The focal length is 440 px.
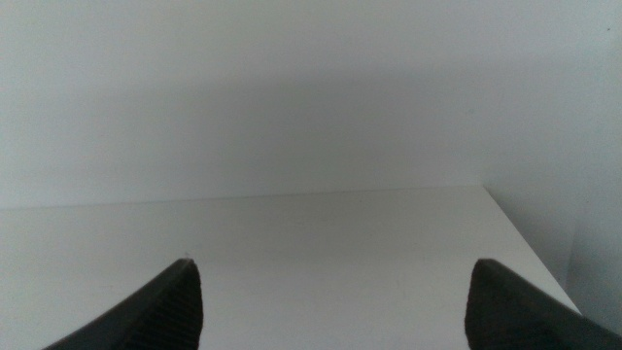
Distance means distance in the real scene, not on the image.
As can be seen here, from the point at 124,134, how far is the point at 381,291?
16.93 inches

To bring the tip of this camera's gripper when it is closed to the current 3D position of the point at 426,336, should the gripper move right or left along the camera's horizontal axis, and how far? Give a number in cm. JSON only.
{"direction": "right", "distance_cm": 9.7}

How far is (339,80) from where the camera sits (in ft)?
1.964

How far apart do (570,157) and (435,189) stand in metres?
0.189

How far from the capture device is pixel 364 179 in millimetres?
654

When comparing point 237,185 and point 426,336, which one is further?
point 237,185

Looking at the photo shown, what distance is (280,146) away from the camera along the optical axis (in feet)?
2.096

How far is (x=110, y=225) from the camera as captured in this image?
0.620m

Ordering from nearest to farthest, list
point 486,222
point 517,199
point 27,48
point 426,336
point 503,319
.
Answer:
point 503,319 < point 426,336 < point 486,222 < point 27,48 < point 517,199

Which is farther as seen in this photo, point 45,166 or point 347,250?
point 45,166

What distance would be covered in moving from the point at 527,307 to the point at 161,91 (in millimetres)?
596

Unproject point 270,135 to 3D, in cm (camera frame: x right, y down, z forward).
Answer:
(-4.9, -6.0, 63.3)

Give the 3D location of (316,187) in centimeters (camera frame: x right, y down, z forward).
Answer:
(1.8, 1.5, 66.2)

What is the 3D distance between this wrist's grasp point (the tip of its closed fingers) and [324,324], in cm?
30.1

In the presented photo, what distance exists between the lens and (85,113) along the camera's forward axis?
0.629 m

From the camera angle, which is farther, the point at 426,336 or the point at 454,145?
the point at 454,145

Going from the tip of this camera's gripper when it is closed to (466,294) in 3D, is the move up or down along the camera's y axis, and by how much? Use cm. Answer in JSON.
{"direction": "down", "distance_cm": 8.1}

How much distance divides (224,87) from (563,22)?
0.447 metres

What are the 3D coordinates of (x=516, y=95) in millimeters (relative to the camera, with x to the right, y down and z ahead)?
(287, -110, 598)

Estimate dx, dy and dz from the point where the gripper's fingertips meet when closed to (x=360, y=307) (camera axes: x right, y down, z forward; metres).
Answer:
(0.045, 0.092, 0.300)

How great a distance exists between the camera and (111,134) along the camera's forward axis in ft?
2.102

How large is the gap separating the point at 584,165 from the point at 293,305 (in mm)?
480

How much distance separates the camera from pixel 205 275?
490mm

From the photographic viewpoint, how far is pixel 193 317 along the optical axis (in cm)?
11.3

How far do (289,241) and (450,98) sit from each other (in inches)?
11.57

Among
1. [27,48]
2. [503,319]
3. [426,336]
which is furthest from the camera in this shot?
[27,48]

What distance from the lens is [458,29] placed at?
568mm
